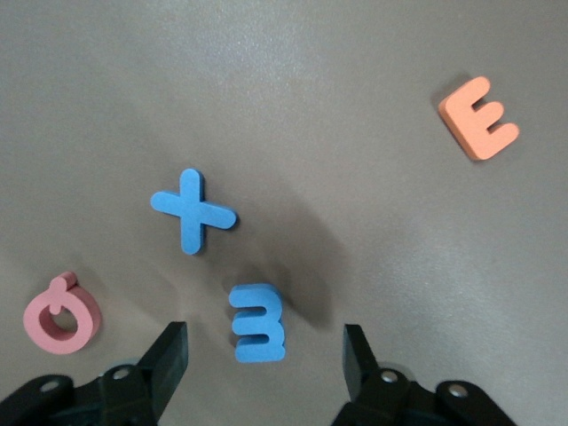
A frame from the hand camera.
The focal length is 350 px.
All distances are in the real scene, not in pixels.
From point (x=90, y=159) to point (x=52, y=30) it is 55 mm.
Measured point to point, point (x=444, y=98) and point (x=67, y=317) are 205 mm apart.
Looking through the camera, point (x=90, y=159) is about 155 mm away.
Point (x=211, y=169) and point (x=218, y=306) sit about 66 mm from each other.
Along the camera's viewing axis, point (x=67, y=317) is 168 mm out.
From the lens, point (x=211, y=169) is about 156 mm away.
